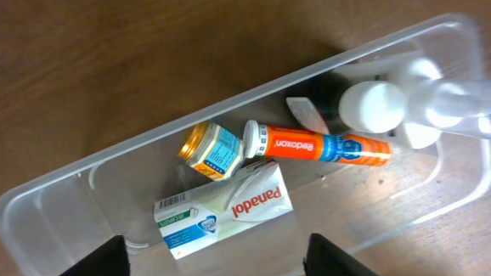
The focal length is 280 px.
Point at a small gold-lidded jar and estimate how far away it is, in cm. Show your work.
Position in the image: (212, 147)
Edges: (186, 134), (238, 167)
Size in the image = sqrt((238 - 186)**2 + (167 - 134)**2) = 62 px
Actual size ~ 5.5 cm
Depth = focal length * actual size / size in the image = 280 * 5.5 / 62 = 24.8 cm
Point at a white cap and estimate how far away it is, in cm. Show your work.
Position in the image: (373, 100)
Edges: (370, 131), (375, 81)
Size in the image = sqrt((375 - 370)**2 + (131 - 81)**2) = 50 px
Actual size ~ 2.9 cm
Depth = focal length * actual size / size in the image = 280 * 2.9 / 50 = 16.2 cm
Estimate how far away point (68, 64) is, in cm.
24.0
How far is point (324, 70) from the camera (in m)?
0.17
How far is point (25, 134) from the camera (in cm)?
25.3
